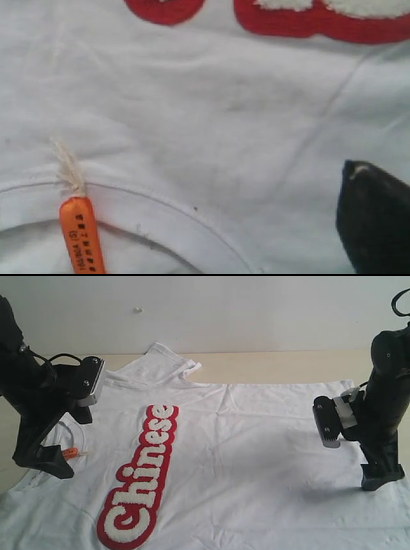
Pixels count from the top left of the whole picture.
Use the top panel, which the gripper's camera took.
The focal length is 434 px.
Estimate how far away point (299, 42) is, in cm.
18.7
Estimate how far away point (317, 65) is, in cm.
18.8
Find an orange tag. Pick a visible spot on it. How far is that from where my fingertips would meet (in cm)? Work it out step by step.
Where the fingertips would meet: at (171, 191), depth ≈ 12.0 cm
Orange tag: at (83, 241), depth ≈ 19.2 cm
Ahead = object depth - fingertip depth = 19.2 - 12.0 = 7.2 cm
Right of the fingertips ≈ -3.8 cm
Down from the fingertips ≈ 4.1 cm
Total distance = √(ahead² + right² + down²) = √(7.2² + (-3.8)² + 4.1²) = 9.1 cm
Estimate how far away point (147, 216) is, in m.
0.202
